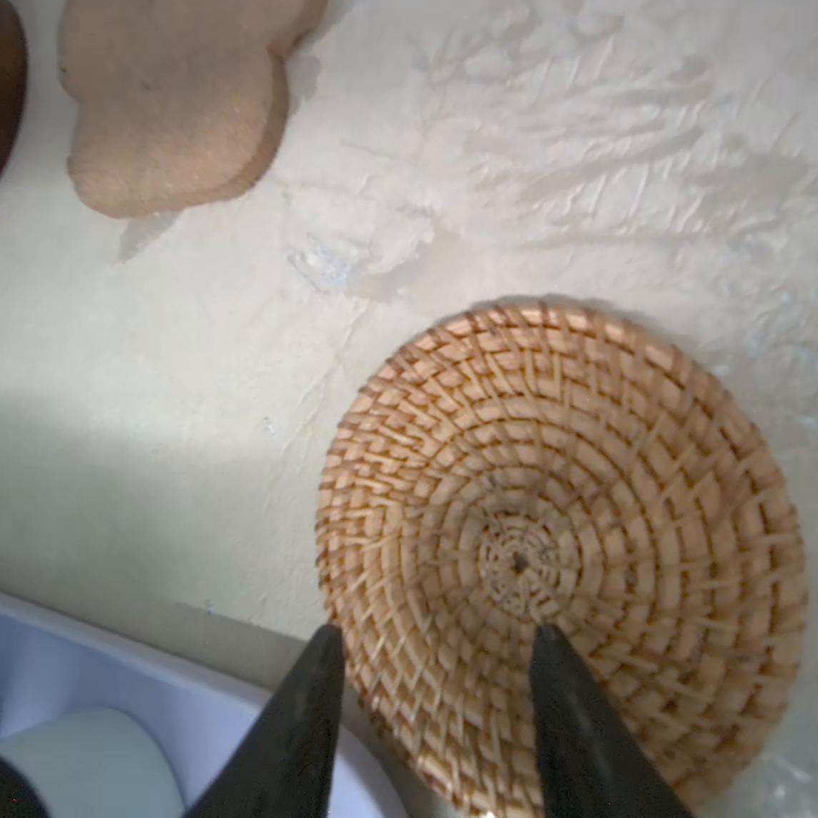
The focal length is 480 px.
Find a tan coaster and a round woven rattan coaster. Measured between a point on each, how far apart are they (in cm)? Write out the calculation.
Tan coaster: at (177, 35), depth ≈ 16.0 cm
Round woven rattan coaster: at (552, 477), depth ≈ 10.8 cm
Difference in the image plane ≈ 17.1 cm
Depth difference = 16.0 − 10.8 = 5.2 cm
Distance = √(difference in the image plane² + depth difference²) = √(17.1² + 5.2²) = 17.9 cm
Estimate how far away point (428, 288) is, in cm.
12.7
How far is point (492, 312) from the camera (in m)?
0.115
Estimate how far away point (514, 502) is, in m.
0.110
